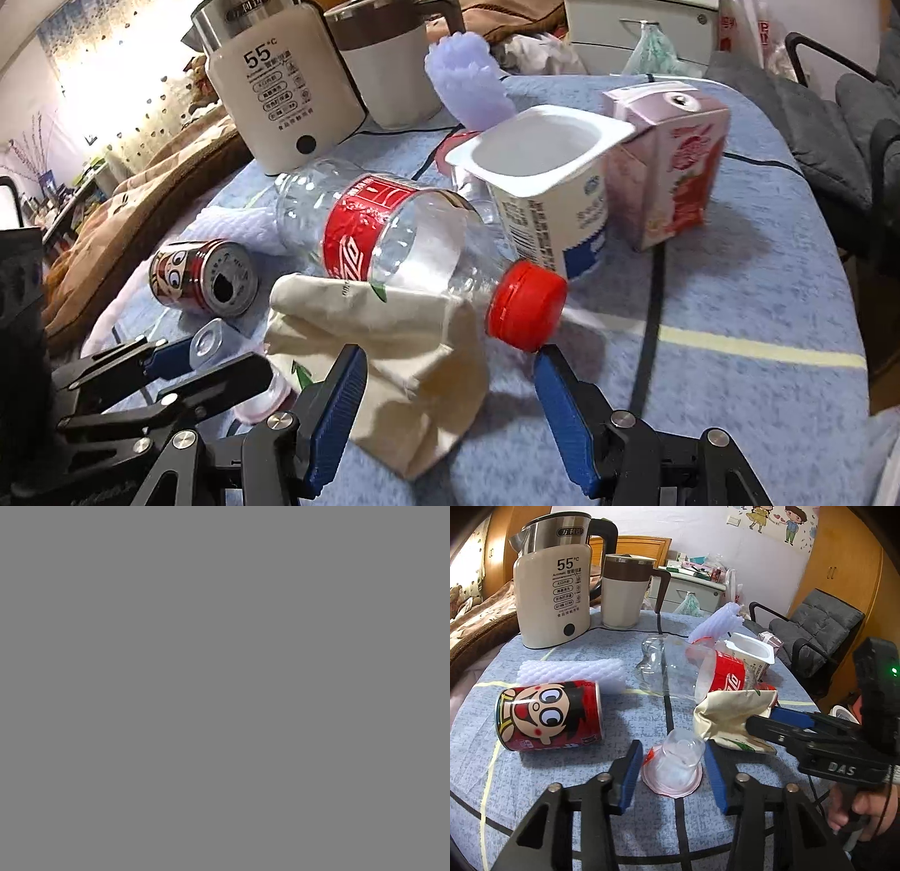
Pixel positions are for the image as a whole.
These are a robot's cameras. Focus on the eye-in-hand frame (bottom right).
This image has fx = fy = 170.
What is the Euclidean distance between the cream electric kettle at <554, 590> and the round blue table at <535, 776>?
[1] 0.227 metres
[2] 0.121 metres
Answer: 1
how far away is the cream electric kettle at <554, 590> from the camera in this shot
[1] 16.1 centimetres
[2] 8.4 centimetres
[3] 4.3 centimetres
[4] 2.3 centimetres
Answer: 1
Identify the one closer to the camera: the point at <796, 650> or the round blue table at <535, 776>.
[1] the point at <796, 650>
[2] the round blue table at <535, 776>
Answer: 2
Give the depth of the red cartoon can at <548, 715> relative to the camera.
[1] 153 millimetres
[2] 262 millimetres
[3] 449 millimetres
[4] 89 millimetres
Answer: 4
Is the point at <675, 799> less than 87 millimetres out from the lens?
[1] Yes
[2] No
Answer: 2
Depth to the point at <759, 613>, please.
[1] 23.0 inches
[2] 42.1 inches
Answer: 2
